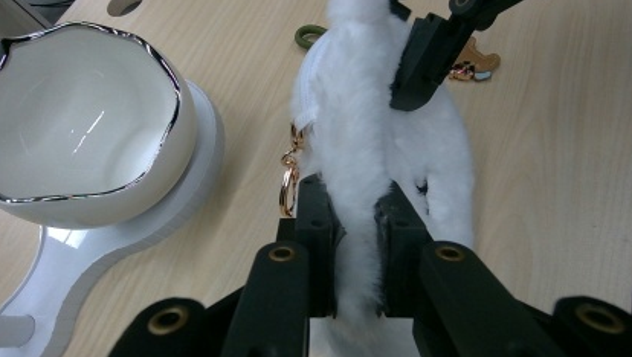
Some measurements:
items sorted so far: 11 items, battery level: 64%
- From the camera's point of view, is point (159, 180) or point (437, 276) farther away?
- Point (159, 180)
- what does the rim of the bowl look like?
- wavy with a shiny silver edge
- What's the depth to point (536, 243)? No need to be exact.
- 8 inches
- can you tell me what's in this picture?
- a black gripper is on a fluffy white item with a gold clasp on a light wooden table, with a white bowl on a white stand to the left and a small brown charm further back.
- is the small charm at (472, 63) behind the fur at (362, 145) depth-wise
Return a boolean.
- True
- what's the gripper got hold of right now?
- a white fluffy item
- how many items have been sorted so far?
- 11 items have been sorted so far.
